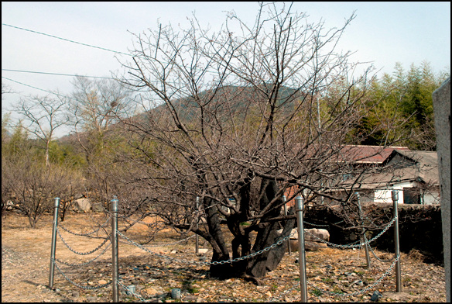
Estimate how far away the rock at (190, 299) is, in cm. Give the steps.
Opposite edges: (183, 298), (197, 298)
Physical span ≈ 19.1 cm
Apparent span = 197 − 183 = 14 px
Focal length ≈ 360 px
Depth = focal length × physical span ÷ apparent span = 360 × 19.1 ÷ 14 = 491.1 cm
